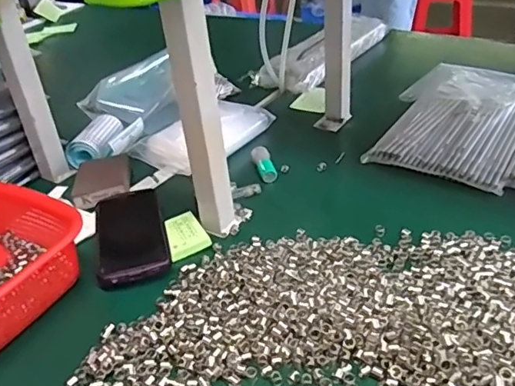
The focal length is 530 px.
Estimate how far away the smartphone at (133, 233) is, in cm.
61.4
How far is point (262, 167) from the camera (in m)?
0.710
